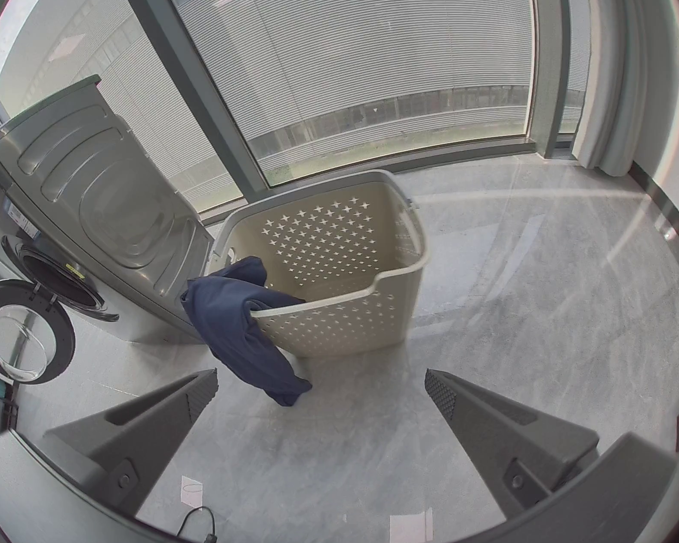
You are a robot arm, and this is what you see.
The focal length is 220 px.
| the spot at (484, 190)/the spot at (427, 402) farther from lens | The spot at (484, 190) |
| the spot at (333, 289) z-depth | 27.6 inches |
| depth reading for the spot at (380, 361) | 21.6 inches |
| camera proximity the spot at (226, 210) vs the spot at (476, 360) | The spot at (476, 360) |
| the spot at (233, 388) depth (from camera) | 22.7 inches |
